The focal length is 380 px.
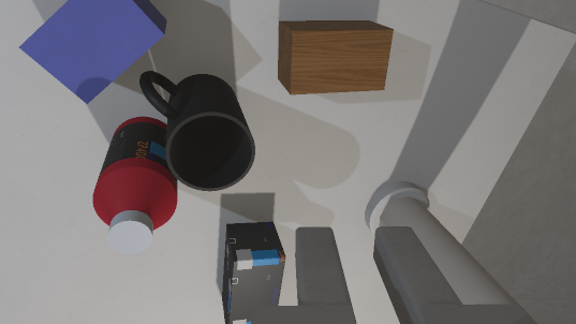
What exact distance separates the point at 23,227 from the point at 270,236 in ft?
0.90

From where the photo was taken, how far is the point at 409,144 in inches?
19.40

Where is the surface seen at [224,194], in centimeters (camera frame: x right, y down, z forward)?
(-7.6, 3.9, 46.0)

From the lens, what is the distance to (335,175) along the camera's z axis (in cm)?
48.7

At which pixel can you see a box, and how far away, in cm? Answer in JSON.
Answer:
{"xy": [250, 274], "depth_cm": 43.6}

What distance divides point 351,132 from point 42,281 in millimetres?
409

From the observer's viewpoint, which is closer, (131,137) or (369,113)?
(131,137)

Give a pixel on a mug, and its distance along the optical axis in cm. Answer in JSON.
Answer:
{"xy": [205, 138], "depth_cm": 41.3}

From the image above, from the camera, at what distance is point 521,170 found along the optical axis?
191.3cm

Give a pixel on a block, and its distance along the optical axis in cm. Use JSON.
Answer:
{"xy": [333, 56], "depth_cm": 35.4}

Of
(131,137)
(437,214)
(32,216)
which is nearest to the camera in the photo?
(131,137)

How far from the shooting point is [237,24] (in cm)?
37.4

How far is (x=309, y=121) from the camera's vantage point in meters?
0.44

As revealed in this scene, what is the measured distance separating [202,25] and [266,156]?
0.16 metres

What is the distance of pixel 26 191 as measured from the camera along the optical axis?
0.40 metres

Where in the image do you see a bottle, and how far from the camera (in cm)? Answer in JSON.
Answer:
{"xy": [135, 185], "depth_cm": 29.4}

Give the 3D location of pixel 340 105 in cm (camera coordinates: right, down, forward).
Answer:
(6.1, -6.5, 44.3)

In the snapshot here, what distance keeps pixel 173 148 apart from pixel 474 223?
202.8cm

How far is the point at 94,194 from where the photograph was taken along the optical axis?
302 mm

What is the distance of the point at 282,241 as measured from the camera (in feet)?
1.70

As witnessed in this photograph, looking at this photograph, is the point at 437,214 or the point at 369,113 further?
the point at 437,214
